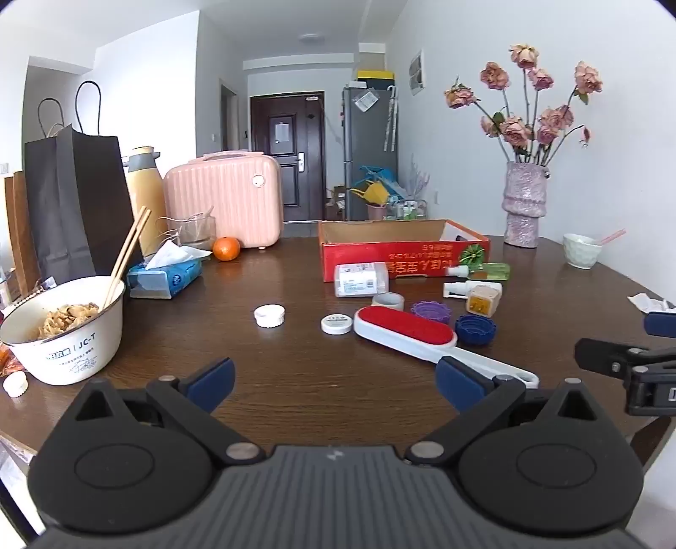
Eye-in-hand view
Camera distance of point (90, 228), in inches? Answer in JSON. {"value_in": 14.7}
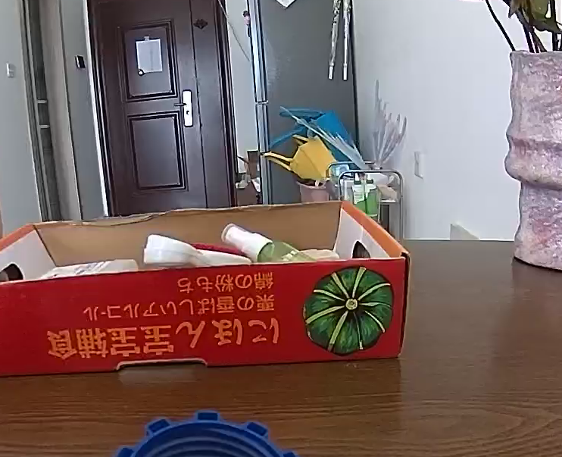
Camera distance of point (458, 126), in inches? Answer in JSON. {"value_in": 61.0}
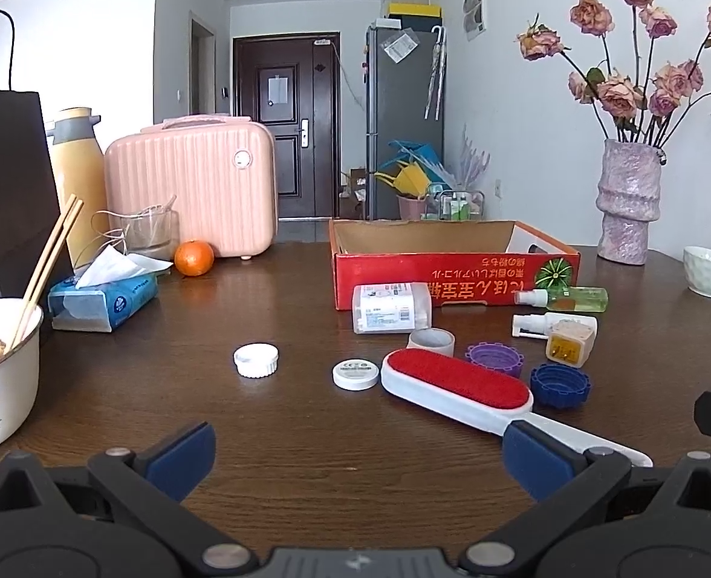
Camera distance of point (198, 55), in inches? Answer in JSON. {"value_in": 144.4}
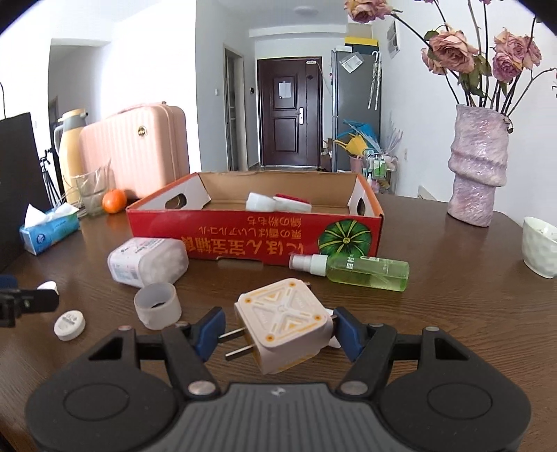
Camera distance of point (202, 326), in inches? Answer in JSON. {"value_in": 4.2}
